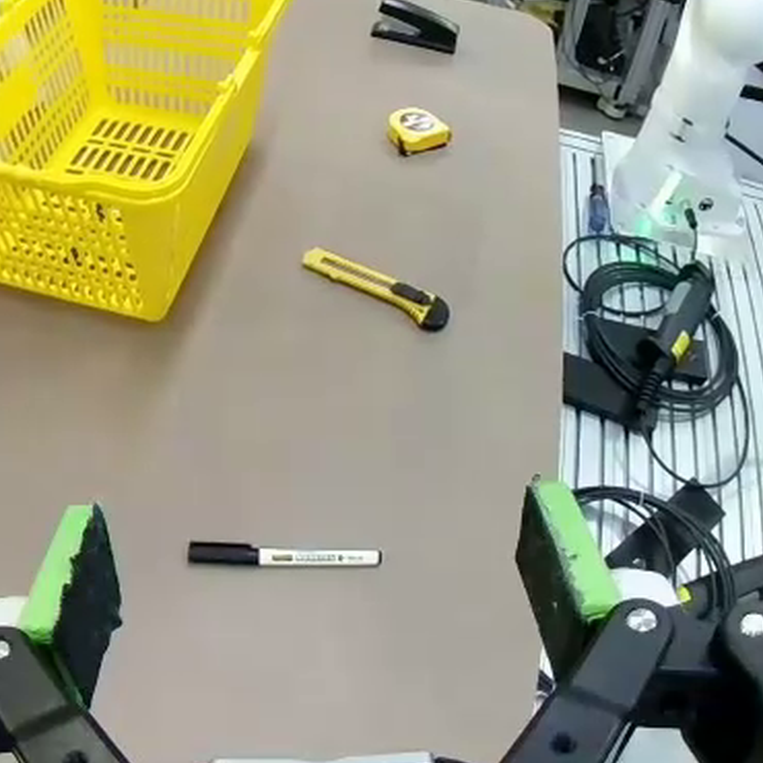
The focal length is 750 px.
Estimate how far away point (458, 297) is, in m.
0.684
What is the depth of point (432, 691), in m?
0.447
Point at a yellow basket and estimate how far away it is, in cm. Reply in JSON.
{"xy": [75, 141], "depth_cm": 78.5}
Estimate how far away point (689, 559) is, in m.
0.644
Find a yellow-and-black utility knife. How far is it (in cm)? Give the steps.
Location: (427, 310)
Edges: (308, 251), (447, 321)
Apparent span = sqrt((447 - 308)^2 + (321 - 251)^2) = 156 px
Physical span ≈ 14.4 cm
Depth = focal length * physical span / apparent span = 750 * 14.4 / 156 = 69.2 cm
